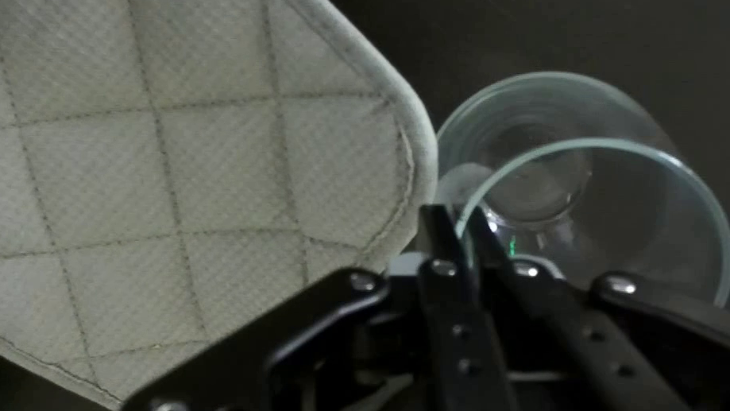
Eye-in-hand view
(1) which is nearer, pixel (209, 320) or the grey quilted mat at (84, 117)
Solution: grey quilted mat at (84, 117)
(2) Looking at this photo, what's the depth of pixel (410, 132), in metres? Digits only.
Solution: 0.226
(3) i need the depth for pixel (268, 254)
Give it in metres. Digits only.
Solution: 0.250
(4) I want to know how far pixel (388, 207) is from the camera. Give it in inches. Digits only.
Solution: 9.5
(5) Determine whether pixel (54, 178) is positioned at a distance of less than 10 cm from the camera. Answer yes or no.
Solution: No.
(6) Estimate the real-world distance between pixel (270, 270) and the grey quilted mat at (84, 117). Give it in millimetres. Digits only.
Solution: 98
